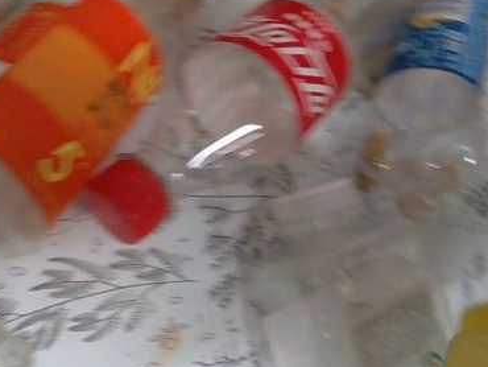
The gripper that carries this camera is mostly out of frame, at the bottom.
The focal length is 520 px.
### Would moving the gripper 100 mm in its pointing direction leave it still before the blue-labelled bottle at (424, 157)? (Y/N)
Y

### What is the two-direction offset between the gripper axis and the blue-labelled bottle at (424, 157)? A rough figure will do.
Go 134 mm to the right and 44 mm down.

